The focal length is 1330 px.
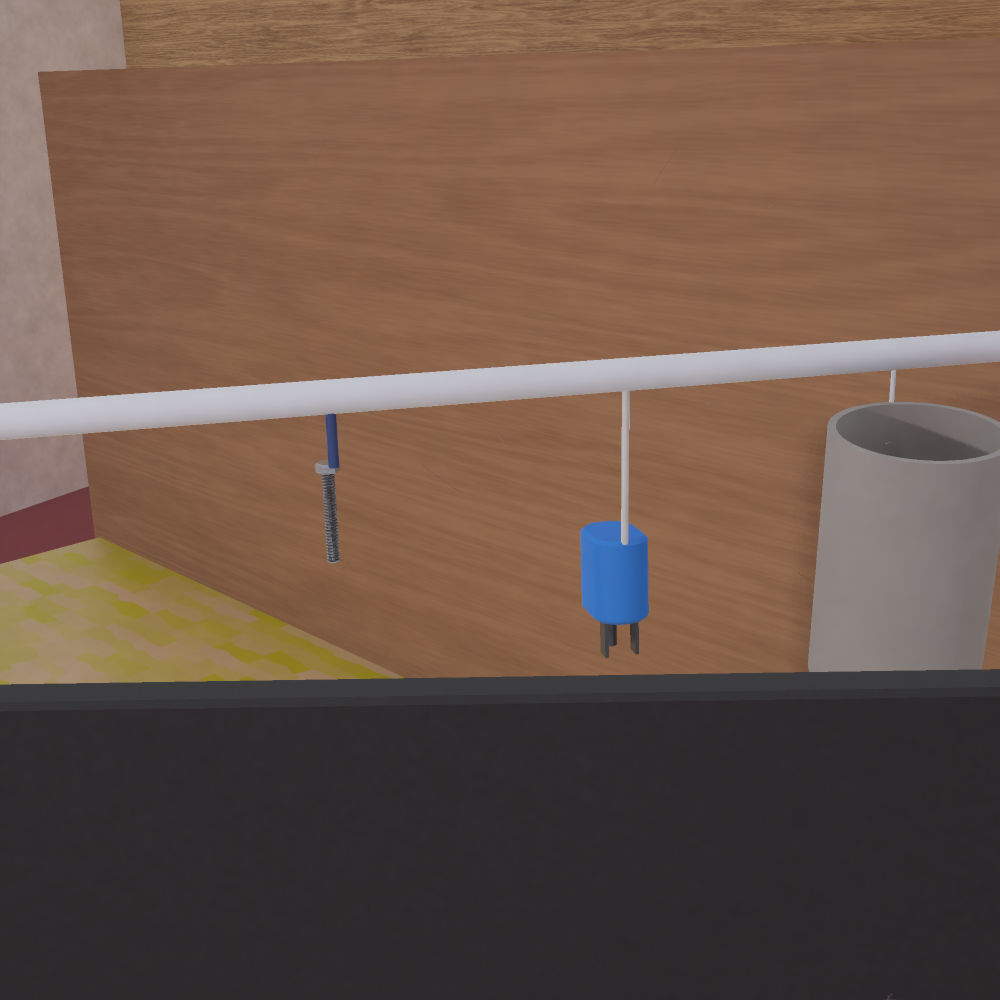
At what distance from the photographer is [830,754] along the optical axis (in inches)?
7.69

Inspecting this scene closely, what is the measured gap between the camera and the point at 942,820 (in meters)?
0.20

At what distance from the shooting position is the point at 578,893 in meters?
0.20

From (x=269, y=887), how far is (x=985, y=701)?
0.362 feet

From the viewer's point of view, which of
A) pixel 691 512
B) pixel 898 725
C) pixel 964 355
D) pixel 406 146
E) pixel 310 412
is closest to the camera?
pixel 898 725

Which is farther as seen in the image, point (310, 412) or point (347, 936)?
point (310, 412)

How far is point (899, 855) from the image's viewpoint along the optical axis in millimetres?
201

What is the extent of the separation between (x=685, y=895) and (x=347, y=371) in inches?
37.65

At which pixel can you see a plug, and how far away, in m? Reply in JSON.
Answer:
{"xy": [614, 580], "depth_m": 0.515}

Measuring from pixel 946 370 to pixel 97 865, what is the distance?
2.056ft

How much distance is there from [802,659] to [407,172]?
47.1 cm

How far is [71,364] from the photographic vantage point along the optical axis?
401.7cm

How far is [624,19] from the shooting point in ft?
10.46

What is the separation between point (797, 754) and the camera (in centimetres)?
19.6

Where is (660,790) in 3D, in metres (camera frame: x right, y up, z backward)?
(0.024, -0.043, -0.198)

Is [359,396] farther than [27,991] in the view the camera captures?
Yes

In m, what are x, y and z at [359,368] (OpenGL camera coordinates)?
(-0.118, 0.111, -1.118)

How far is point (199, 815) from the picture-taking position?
200mm
